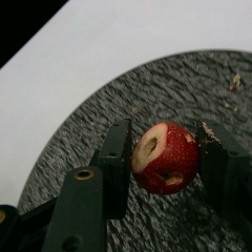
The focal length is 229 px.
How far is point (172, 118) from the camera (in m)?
0.162
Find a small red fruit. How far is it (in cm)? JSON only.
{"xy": [167, 157], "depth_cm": 8.8}
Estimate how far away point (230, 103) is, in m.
0.144
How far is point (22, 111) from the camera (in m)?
0.287
